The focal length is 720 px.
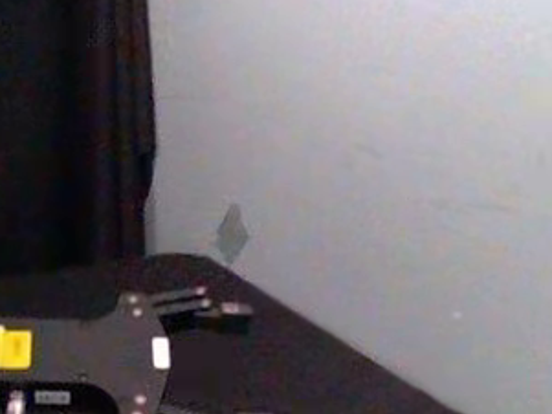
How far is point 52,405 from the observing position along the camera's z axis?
34.7cm

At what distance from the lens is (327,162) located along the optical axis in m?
0.689

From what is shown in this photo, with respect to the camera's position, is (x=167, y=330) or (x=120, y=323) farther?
(x=167, y=330)

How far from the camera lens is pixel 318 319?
72.6 centimetres

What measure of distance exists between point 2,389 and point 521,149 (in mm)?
370

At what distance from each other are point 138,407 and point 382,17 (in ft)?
1.302

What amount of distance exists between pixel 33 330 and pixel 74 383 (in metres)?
0.040

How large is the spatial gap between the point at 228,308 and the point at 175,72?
0.557m

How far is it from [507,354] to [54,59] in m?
0.670

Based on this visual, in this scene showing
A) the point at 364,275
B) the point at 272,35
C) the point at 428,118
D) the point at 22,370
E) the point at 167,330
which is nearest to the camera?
the point at 22,370

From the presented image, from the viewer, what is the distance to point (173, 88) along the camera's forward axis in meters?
0.918

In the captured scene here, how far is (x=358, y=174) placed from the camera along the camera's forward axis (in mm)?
655

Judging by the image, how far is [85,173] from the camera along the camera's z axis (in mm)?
965

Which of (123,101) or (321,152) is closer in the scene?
(321,152)

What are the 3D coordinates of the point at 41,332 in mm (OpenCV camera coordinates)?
(-122, 65, 360)

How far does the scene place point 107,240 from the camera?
0.981 m

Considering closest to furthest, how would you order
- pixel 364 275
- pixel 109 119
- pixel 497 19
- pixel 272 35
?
pixel 497 19
pixel 364 275
pixel 272 35
pixel 109 119

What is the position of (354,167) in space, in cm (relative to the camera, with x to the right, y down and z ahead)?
(6.7, -3.3, 65.9)

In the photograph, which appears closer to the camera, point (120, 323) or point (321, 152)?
point (120, 323)

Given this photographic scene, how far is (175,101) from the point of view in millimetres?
918

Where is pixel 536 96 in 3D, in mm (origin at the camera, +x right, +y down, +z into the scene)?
(166, -70, 505)

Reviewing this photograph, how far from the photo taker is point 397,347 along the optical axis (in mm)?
637

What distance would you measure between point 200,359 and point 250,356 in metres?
0.046
